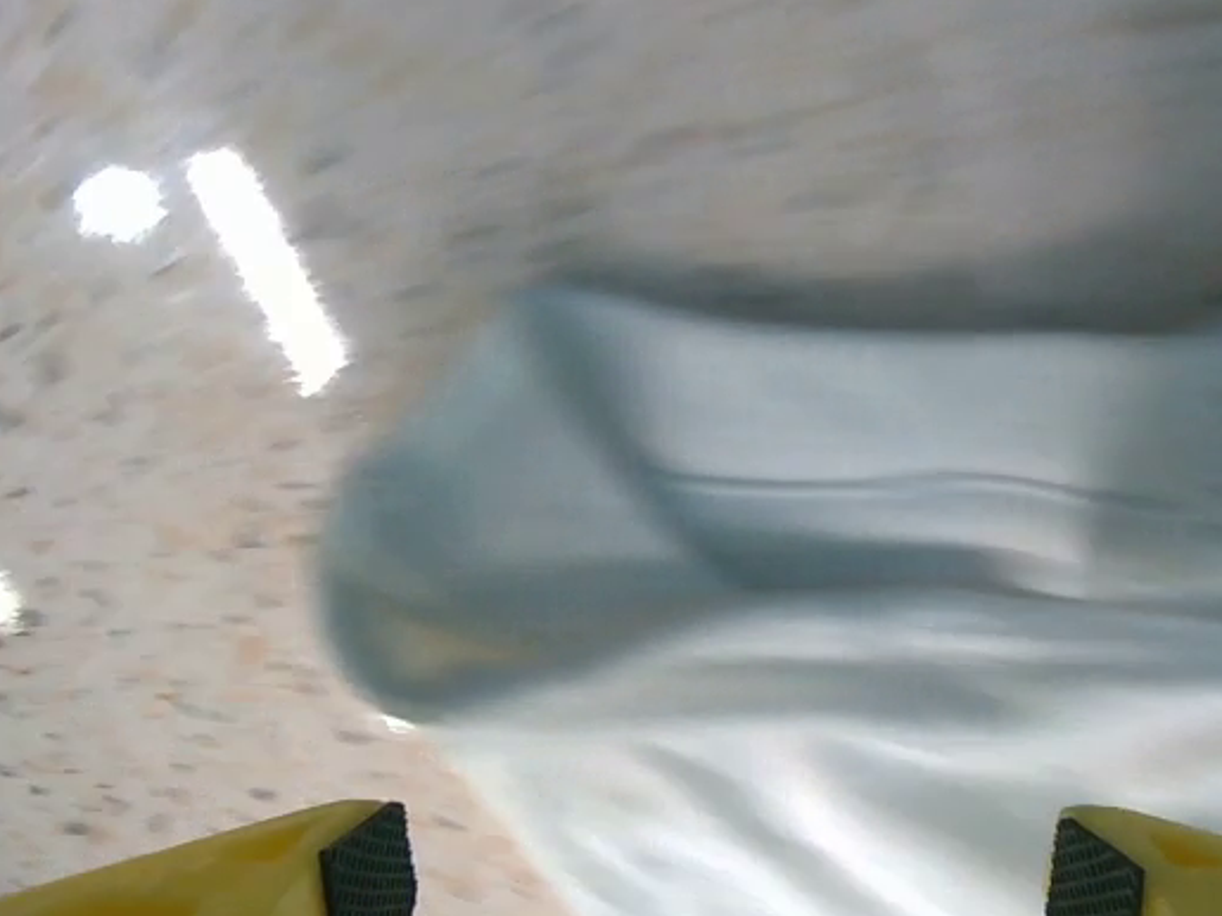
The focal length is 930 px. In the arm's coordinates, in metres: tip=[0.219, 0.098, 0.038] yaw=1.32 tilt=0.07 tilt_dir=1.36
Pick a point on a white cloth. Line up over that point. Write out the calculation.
White cloth: at (781, 618)
Going straight down, the gripper lands at: (706, 663)
Gap right in the picture ≈ 0.010 m
Gap up in the picture ≈ 0.006 m
Picture right, in the arm's axes = (cos(yaw), sin(yaw)) = (cos(1.32), sin(1.32)) = (0.248, 0.969)
Picture up, in the arm's axes = (-sin(yaw), cos(yaw)) = (-0.969, 0.248)
Move = gap right · picture right + gap up · picture up = 0.010 · (0.248, 0.969) + 0.006 · (-0.969, 0.248) = (-0.003, 0.011) m
Goal = tip + move = (0.219, 0.098) + (-0.003, 0.011) = (0.216, 0.109) m
Distance to move = √((-0.003)² + 0.011²) = 0.011 m
Already lined up (within 0.02 m)? 0.011 < 0.02, so yes
